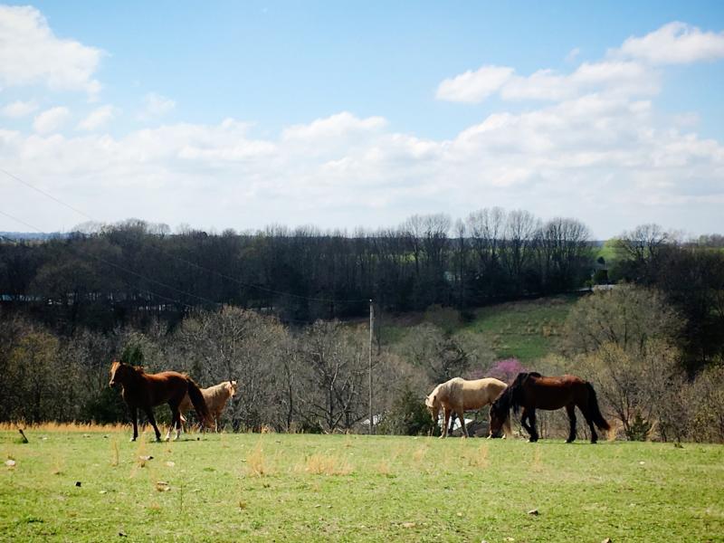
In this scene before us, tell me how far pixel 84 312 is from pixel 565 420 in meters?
55.8

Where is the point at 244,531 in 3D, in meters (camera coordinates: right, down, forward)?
(-1.50, 3.33, 8.85)

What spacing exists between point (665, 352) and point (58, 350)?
159 feet

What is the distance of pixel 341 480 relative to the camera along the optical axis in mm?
12305

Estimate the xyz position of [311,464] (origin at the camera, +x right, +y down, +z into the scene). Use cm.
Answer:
(-95, 366, 1311)

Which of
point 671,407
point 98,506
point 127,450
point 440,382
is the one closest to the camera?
point 98,506

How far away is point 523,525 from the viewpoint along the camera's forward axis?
9570 mm

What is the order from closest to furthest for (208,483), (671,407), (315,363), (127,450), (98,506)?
1. (98,506)
2. (208,483)
3. (127,450)
4. (671,407)
5. (315,363)

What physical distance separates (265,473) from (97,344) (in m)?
54.9

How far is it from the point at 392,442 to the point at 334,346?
1378 inches

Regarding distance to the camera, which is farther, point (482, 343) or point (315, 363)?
point (482, 343)

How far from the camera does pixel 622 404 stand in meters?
43.5

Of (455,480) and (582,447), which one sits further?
(582,447)

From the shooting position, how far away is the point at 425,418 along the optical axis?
115 feet

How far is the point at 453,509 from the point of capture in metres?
10.2

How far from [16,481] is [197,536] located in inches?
162

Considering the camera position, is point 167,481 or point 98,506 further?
point 167,481

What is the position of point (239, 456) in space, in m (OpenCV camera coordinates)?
(-2.73, 4.13, 15.43)

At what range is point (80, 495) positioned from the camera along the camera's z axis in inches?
399

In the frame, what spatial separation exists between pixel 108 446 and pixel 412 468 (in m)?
7.94

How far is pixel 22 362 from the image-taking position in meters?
46.9

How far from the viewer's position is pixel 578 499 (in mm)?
11047

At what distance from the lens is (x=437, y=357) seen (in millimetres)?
66250
